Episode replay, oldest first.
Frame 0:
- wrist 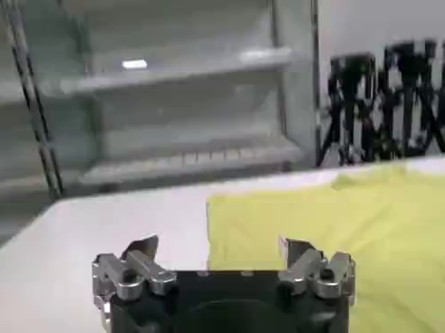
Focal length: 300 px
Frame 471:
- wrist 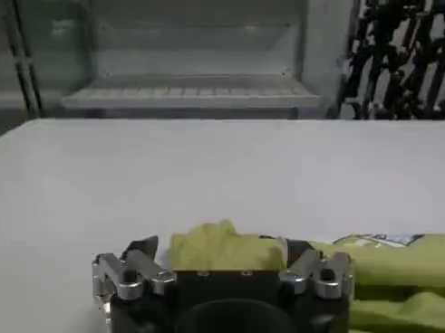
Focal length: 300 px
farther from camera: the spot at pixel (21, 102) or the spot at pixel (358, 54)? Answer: The spot at pixel (358, 54) is the more distant one.
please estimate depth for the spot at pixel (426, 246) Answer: About 25.6 cm.
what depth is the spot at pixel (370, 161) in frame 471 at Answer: Somewhere near 44.5 cm.
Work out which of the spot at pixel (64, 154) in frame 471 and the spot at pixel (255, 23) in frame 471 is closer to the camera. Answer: Going with the spot at pixel (64, 154) in frame 471.
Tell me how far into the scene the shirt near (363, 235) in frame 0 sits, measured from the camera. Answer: It's roughly 44.0 cm from the lens.
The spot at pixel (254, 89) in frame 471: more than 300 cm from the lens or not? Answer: no
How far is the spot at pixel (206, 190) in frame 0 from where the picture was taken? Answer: Its depth is about 68.6 cm.
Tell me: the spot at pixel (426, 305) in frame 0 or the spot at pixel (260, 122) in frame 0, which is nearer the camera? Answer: The spot at pixel (426, 305) in frame 0 sits closer.
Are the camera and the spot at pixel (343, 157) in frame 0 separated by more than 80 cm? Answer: yes
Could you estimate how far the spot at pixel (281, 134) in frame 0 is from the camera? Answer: Depth: 146.1 cm.
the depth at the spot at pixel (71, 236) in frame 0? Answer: Depth: 52.8 cm.
